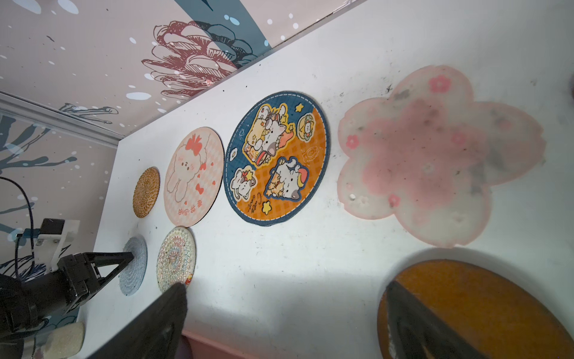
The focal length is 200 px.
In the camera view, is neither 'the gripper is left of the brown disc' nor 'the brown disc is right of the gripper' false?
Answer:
yes
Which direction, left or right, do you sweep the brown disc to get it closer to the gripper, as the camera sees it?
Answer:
left
